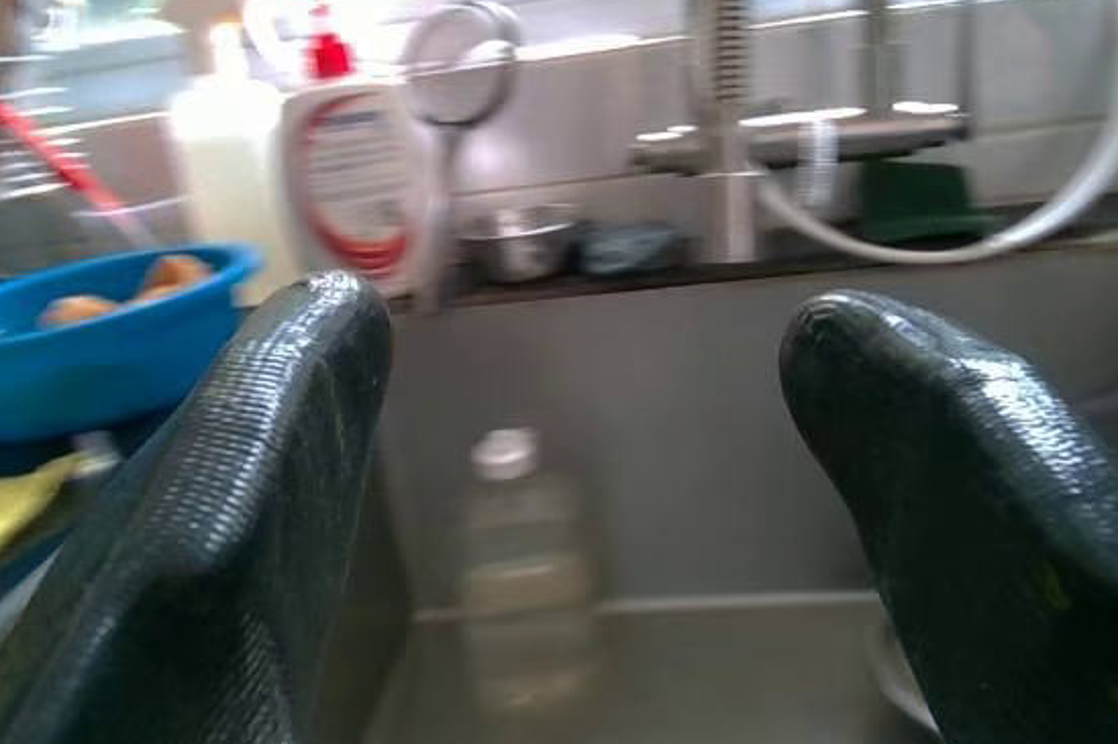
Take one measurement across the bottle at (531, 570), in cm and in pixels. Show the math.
Real span ≈ 7.3 cm
Endpoints: (464, 574), (591, 567)
Span in the image = √((591 − 464)² + (574 − 567)²) = 127 px
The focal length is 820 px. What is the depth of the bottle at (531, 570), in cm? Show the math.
Distance = focal length × real span ÷ span in the image = 820 × 7.3 ÷ 127 = 47.1 cm
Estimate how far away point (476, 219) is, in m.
0.515
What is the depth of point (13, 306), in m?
0.434
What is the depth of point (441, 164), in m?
0.503
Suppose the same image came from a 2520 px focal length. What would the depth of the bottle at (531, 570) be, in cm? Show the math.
Distance = focal length × real span ÷ span in the image = 2520 × 7.3 ÷ 127 = 144.9 cm
